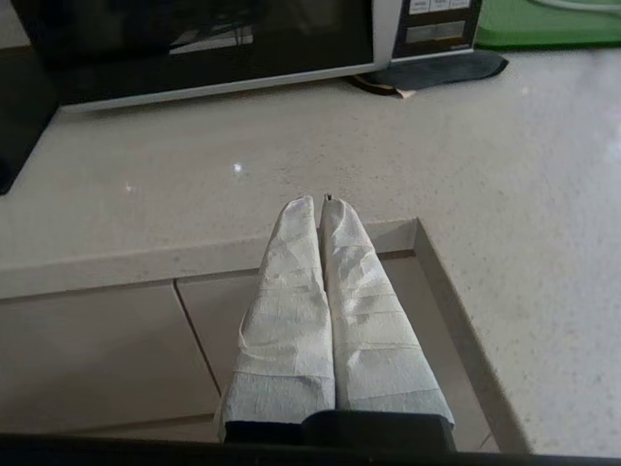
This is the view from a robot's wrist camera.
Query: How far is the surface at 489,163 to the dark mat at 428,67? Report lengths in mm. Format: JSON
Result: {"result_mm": 170}
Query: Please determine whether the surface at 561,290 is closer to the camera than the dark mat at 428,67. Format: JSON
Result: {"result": true}
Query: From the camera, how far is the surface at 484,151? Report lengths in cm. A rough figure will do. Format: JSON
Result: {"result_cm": 42}
